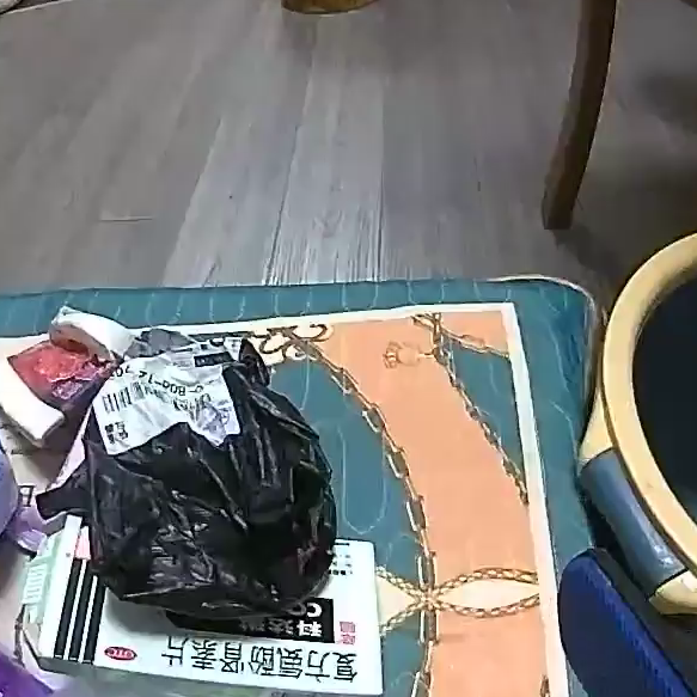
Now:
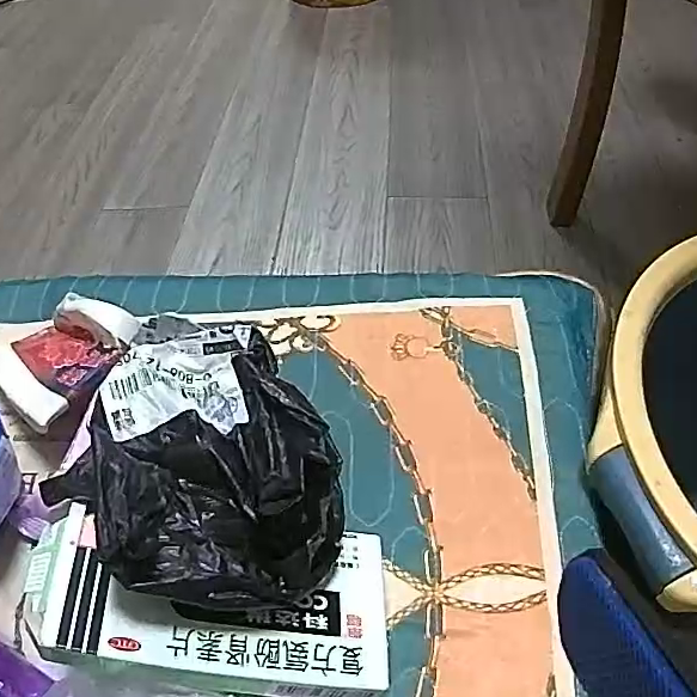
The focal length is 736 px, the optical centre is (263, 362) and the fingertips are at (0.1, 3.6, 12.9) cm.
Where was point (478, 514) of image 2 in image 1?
[470, 520]
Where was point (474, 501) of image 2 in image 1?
[466, 507]
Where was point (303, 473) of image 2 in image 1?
[292, 483]
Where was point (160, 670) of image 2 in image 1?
[156, 678]
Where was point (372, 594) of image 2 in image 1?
[365, 601]
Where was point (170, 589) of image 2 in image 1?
[164, 600]
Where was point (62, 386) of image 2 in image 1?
[58, 400]
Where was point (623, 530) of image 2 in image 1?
[615, 533]
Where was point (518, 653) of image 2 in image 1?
[511, 656]
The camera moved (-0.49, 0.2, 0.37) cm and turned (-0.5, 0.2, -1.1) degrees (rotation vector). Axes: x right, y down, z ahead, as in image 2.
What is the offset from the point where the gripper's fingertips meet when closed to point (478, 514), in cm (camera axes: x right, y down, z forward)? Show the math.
In image 1: (470, 520)
Lens distortion: small
Corrected for the turn = (470, 520) rotated by (0.5, -0.2, 1.1) degrees = (464, 517)
Disparity in x = 464 - 478 = -14 px
Pixels from centre = 464 - 263 = 201 px
Depth = (focal length · move right - pixels from centre · move ahead) / disparity = (736 · (-0.49) - 201 · 0.37) / (-14) = (-360.64 - 74.37) / (-14) = -435.01 / (-14) = 31.1 cm
Right of the camera ≈ 9.5 cm
Down from the camera ≈ 6.7 cm
From the fingertips = (right, down, depth) - fingertips = (9.5, 6.7, 31.1) - (0.1, 3.6, 12.9) = (9.4, 3.1, 18.2) cm
Would the fingertips close on that exact spot? no
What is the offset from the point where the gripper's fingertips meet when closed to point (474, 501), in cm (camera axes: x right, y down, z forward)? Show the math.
In image 1: (466, 507)
Lens distortion: too large to triangulate
Depth ≈ 31.4 cm
Right of the camera ≈ 9.4 cm
Down from the camera ≈ 6.2 cm
From the fingertips = (right, down, depth) - fingertips = (9.4, 6.2, 31.4) - (0.1, 3.6, 12.9) = (9.3, 2.6, 18.5) cm
Would the fingertips close on that exact spot? no
